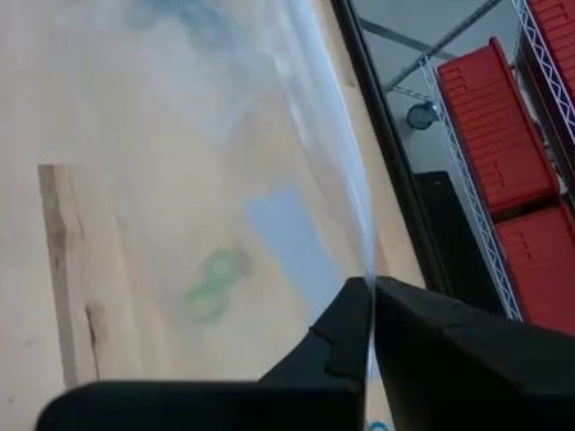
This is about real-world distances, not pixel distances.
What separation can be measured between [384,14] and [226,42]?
2028mm

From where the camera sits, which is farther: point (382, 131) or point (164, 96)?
point (382, 131)

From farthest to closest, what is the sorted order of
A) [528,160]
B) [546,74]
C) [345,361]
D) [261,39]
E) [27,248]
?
1. [528,160]
2. [546,74]
3. [261,39]
4. [27,248]
5. [345,361]

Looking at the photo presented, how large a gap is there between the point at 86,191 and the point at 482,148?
1245 millimetres

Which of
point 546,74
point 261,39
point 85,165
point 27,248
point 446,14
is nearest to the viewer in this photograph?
point 27,248

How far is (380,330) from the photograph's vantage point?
0.088 meters

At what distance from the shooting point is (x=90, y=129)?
32.3cm

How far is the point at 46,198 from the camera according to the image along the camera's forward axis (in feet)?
0.948

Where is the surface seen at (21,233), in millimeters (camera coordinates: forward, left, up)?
(274, 166, -11)

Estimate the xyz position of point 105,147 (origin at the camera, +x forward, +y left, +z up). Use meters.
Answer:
(0.324, 0.135, 0.050)

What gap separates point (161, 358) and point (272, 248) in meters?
0.128

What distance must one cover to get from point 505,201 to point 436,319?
4.309 feet

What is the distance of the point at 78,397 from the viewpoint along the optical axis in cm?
3.6

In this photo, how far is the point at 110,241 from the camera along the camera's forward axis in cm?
30.0

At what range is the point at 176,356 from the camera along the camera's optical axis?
294 millimetres

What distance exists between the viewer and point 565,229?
1125mm

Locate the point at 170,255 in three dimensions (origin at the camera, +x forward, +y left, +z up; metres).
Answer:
(0.319, 0.086, -0.030)

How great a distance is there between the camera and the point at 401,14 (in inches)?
89.67

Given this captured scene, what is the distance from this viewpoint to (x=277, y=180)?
40.1cm

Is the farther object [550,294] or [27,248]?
[550,294]

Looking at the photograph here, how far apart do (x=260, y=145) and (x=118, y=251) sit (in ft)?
0.554

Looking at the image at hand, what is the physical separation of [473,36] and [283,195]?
132.1 cm

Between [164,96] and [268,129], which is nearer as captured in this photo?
[164,96]
